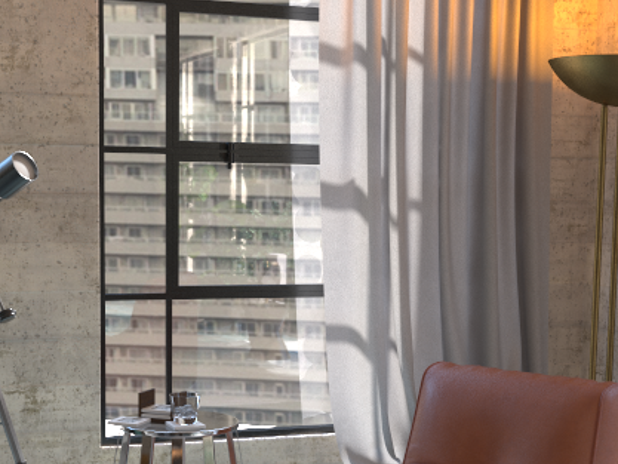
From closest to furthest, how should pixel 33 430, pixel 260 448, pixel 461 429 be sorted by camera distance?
pixel 461 429, pixel 33 430, pixel 260 448

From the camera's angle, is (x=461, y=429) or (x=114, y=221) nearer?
(x=461, y=429)

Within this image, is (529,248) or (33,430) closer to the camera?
(33,430)

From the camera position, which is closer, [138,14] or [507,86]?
[138,14]

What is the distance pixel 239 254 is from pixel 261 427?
31.2 inches

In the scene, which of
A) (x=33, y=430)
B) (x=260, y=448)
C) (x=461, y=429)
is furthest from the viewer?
(x=260, y=448)

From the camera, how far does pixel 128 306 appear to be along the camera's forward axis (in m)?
5.67

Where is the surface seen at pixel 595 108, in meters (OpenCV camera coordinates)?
(1.37, -0.58, 6.32)

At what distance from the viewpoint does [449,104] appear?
589cm

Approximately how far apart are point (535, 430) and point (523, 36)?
2.72 meters

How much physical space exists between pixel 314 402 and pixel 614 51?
214 centimetres

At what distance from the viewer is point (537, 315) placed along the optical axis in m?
5.94

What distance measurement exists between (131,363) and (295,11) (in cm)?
170

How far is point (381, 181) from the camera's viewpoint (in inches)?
232

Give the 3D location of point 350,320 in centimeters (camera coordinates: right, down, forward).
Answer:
(18, 40, 582)

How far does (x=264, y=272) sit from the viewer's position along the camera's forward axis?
5881 millimetres

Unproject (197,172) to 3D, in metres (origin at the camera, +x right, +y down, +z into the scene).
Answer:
(-0.48, -0.25, 5.76)

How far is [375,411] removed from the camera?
19.0 feet

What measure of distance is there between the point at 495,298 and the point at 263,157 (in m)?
1.21

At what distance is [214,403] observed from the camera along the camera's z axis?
19.1 ft

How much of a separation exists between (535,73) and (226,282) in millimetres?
1691

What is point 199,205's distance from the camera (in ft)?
18.9

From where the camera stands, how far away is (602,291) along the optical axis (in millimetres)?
6230
